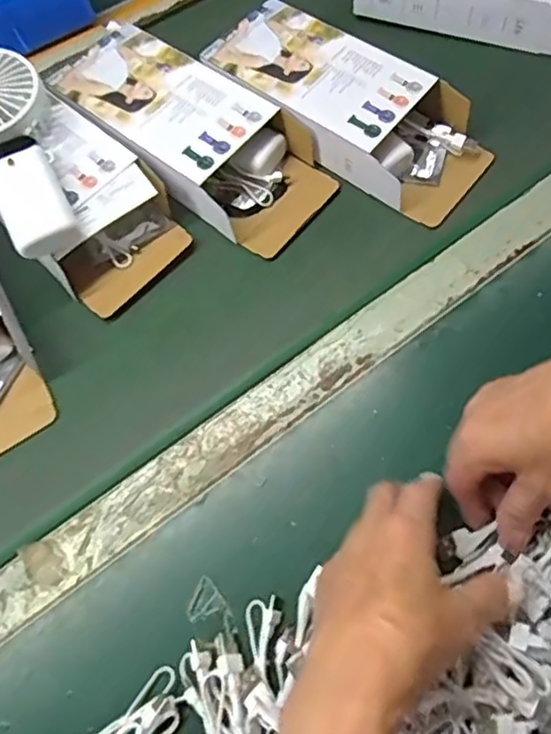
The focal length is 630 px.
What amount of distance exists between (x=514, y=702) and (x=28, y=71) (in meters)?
0.536

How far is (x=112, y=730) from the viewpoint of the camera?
398mm

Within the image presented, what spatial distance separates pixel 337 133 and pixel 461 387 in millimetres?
221

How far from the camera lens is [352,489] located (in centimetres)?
42.8

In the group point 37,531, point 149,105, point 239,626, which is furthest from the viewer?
point 149,105

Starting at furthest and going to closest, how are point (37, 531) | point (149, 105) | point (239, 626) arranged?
point (149, 105)
point (37, 531)
point (239, 626)

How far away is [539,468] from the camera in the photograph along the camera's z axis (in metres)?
0.329

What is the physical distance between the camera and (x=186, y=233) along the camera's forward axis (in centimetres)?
52.2

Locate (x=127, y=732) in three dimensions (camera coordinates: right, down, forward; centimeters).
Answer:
(-7.4, 19.0, 38.8)

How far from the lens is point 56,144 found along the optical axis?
1.718 ft

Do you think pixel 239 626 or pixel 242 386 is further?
pixel 242 386

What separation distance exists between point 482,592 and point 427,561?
0.132 ft

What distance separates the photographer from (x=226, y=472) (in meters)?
0.449

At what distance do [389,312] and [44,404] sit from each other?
0.258 m

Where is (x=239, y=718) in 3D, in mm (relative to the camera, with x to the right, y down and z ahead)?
(-15, 184, 380)

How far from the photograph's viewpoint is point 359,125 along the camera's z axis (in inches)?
18.89

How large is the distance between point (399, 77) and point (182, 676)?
0.447 metres

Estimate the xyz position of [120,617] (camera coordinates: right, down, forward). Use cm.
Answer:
(-8.8, 14.6, 42.8)

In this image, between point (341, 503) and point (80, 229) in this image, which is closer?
point (341, 503)

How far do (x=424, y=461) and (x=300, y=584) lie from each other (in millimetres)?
108

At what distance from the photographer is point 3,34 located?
1.959 ft

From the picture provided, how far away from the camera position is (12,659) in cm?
42.6
